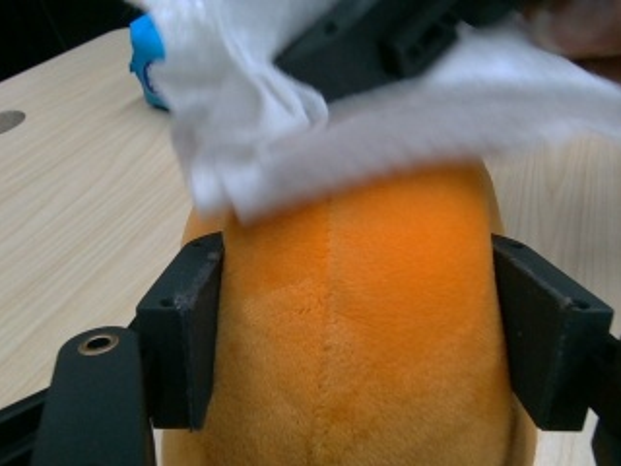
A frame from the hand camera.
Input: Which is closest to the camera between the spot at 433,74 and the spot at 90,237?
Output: the spot at 433,74
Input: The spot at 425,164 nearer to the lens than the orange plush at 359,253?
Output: no
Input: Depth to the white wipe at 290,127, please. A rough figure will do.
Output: 84 mm
